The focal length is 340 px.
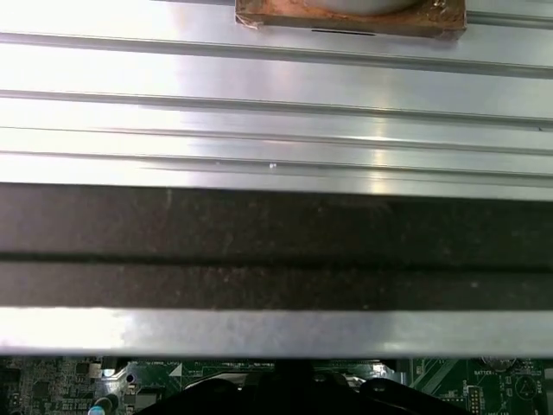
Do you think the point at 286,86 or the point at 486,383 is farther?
the point at 286,86

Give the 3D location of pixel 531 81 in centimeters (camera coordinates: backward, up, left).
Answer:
(-24.1, 9.3, -18.2)

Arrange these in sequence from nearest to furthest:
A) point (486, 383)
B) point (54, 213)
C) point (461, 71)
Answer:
1. point (54, 213)
2. point (486, 383)
3. point (461, 71)

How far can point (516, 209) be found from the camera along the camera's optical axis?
0.131 feet

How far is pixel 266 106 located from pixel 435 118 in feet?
0.38

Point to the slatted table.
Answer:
[276, 86]

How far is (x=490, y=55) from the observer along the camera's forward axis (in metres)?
0.24

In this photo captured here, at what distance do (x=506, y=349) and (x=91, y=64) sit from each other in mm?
259

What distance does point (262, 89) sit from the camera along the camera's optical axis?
227mm

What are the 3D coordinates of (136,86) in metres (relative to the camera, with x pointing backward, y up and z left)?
(-0.220, 0.081, 0.092)

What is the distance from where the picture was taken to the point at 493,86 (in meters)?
0.24

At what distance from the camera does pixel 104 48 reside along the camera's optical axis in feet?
0.73

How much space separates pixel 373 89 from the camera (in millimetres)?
232

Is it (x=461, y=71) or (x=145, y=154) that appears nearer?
(x=145, y=154)

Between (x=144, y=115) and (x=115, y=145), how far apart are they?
2.7 centimetres

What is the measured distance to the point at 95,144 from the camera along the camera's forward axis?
0.706 ft

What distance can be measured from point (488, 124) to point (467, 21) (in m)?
0.08

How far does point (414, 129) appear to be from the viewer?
23.2 cm
